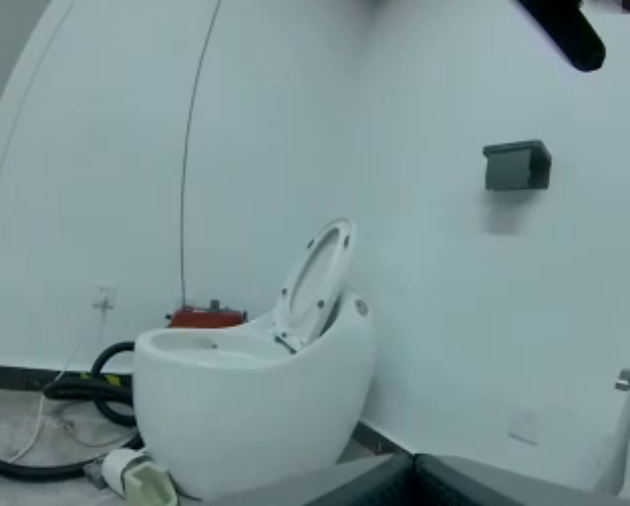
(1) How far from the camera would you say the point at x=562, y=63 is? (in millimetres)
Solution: 752 millimetres
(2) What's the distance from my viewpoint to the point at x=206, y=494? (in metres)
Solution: 0.690 metres
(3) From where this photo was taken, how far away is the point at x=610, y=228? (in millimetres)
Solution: 549 millimetres
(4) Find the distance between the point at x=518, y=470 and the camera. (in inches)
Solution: 23.0 inches
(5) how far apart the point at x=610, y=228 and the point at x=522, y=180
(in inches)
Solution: 11.0 inches
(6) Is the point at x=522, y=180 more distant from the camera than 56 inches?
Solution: No
